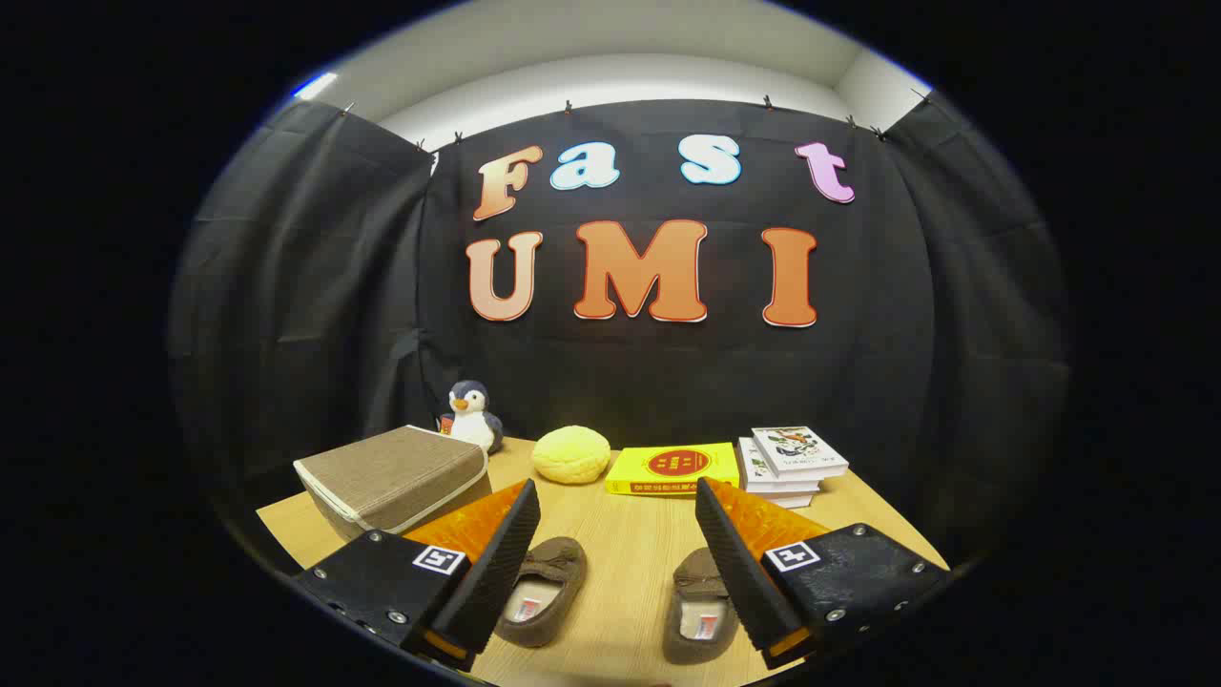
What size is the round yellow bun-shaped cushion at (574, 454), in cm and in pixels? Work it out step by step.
True size ≈ 16.1 cm
Opposite edges: (532, 454), (610, 454)
Apparent size = 610 − 532 = 78 px
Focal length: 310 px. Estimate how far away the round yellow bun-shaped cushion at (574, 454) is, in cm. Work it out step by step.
Distance = focal length × true size ÷ apparent size = 310 × 16.1 ÷ 78 = 64.0 cm
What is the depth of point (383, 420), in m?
0.93
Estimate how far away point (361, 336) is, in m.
0.82
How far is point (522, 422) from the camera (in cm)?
97.5
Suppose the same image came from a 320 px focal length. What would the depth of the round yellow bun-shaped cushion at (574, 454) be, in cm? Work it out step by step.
Distance = focal length × true size ÷ apparent size = 320 × 16.1 ÷ 78 = 66.1 cm
